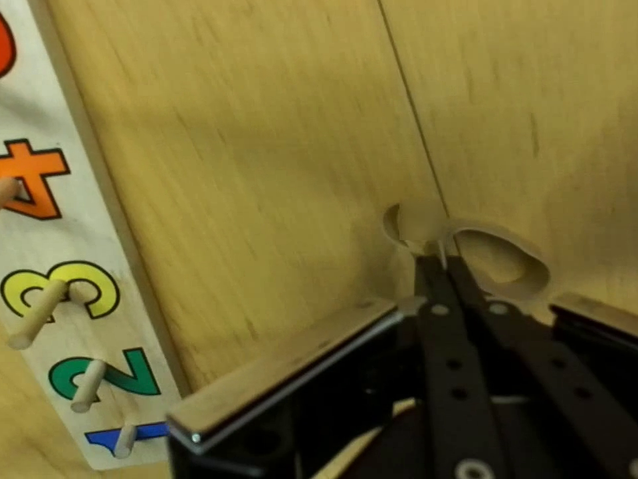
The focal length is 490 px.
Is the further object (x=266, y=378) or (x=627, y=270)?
(x=627, y=270)

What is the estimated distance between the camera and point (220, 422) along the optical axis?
0.289 feet

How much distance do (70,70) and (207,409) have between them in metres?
0.12

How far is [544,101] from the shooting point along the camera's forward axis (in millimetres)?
168

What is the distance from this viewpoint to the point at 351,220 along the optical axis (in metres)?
0.19

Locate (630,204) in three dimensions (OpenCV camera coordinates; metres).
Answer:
(0.127, -0.014, 0.190)

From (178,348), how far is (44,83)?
118mm

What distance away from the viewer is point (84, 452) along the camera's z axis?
24.1 centimetres

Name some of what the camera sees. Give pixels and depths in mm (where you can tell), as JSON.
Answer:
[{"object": "number board", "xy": [68, 242], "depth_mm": 182}, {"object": "tan band", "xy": [535, 276]}]

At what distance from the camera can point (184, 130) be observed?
17.1 centimetres

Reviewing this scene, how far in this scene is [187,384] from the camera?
9.14 inches

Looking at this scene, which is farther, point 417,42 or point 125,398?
point 125,398

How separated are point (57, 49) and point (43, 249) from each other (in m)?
0.07

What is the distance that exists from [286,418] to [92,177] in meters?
0.12

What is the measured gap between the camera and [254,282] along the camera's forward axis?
0.20m

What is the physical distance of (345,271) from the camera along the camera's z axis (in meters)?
0.20

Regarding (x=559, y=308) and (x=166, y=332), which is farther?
(x=166, y=332)

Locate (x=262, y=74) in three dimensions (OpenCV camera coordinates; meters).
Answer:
(-0.018, -0.054, 0.162)
